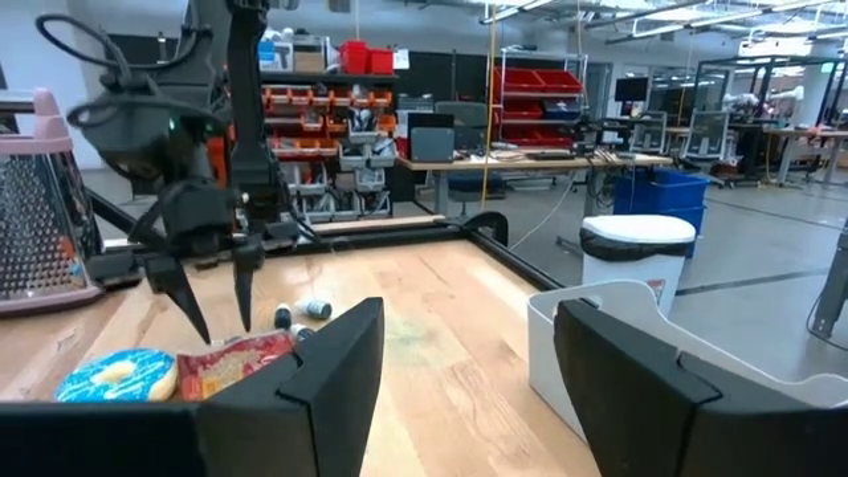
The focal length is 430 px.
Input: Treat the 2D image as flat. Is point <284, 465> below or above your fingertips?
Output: below
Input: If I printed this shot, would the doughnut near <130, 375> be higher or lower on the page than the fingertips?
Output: lower
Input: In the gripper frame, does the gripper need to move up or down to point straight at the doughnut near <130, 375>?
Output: down
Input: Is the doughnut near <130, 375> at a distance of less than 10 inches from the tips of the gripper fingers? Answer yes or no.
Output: no
